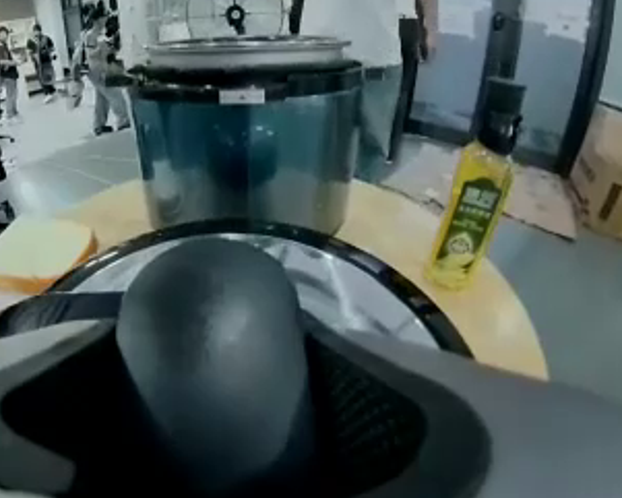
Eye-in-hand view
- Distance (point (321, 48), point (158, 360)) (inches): 9.3
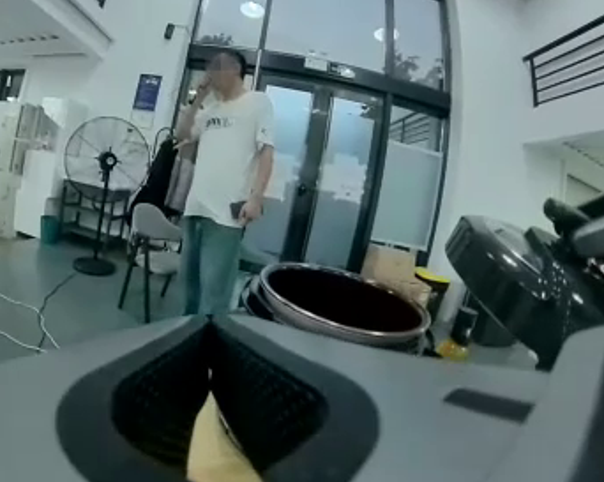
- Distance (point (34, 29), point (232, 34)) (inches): 104.9
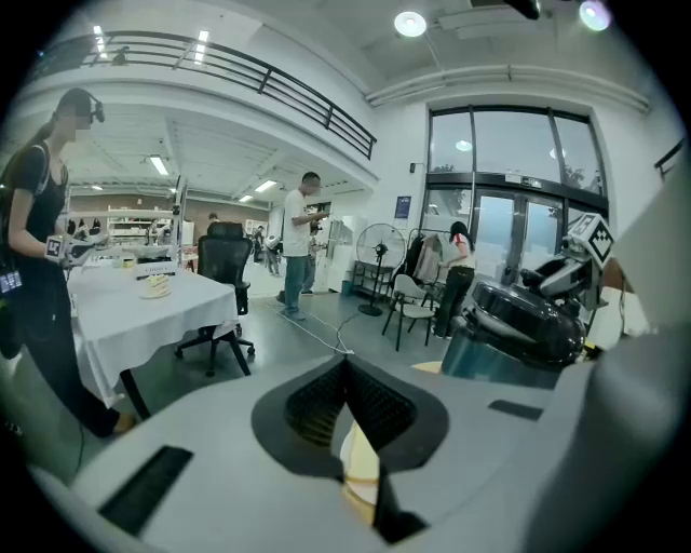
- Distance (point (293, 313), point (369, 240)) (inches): 67.3
